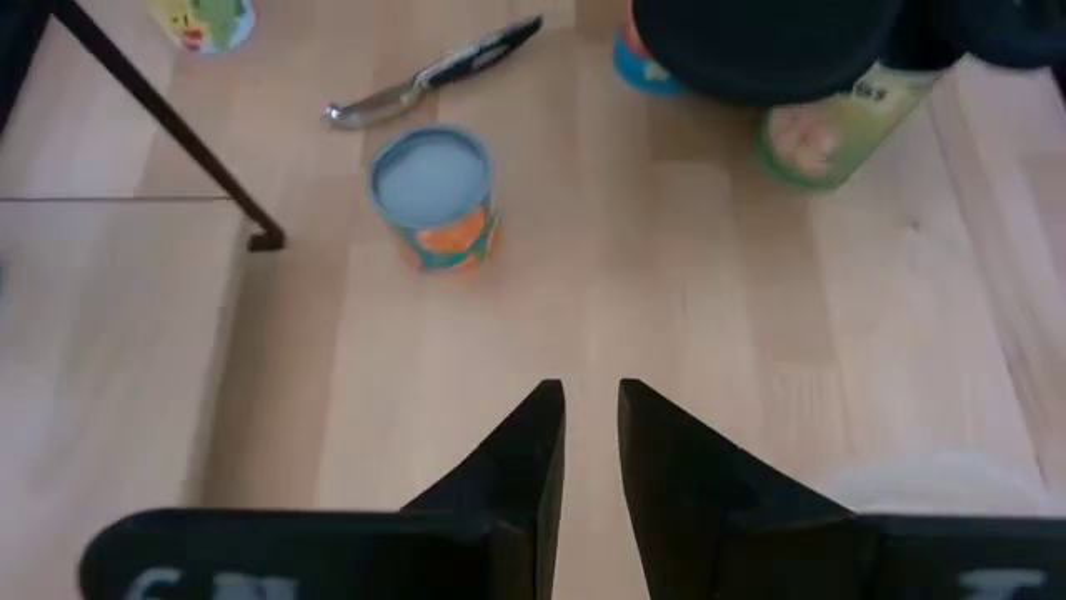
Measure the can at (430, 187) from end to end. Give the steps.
Real span: about 7.8 cm
Endpoints: (424, 127), (440, 271)
Span in pixels = sqrt((440 - 424)^2 + (271 - 127)^2) = 145 px
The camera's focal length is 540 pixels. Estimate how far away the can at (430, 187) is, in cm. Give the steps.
Distance = focal length * real span / span in pixels = 540 * 7.8 / 145 = 29.0 cm
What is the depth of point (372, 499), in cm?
27.5
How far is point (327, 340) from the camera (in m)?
0.30
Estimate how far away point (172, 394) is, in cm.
24.8
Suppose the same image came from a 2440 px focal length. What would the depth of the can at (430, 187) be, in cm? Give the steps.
Distance = focal length * real span / span in pixels = 2440 * 7.8 / 145 = 131.3 cm
